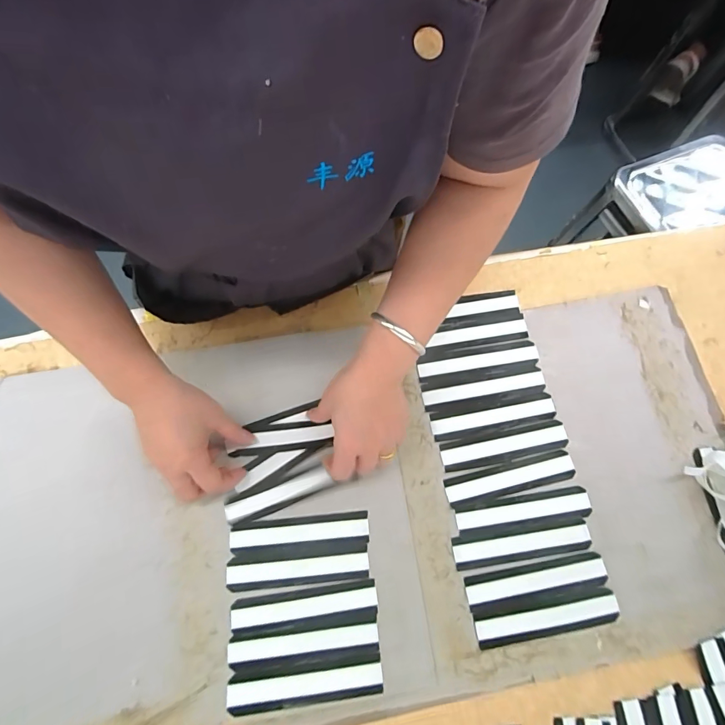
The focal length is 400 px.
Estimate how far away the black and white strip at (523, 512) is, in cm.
41.2
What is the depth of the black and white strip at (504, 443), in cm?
43.3
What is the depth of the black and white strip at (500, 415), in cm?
44.3
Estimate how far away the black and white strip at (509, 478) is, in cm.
42.5
